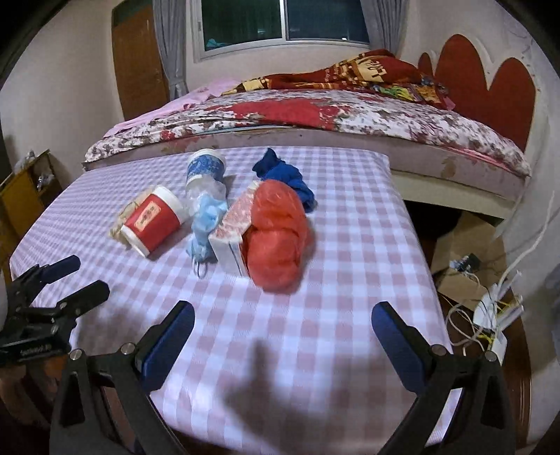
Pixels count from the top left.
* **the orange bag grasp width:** 54 millimeters
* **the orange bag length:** 105 millimeters
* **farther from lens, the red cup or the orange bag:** the red cup
